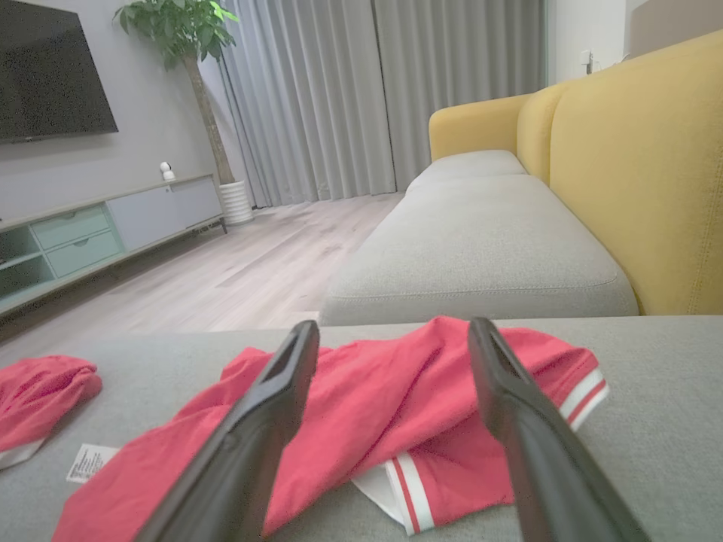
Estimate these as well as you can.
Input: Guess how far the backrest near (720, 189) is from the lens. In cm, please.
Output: 41.9 cm
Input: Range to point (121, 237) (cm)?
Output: 231.6 cm
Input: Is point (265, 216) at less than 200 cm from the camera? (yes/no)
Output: no
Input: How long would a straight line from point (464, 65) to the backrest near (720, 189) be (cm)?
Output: 338.4 cm
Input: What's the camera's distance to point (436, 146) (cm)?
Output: 279.4 cm
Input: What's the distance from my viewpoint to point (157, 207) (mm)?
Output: 2580 mm
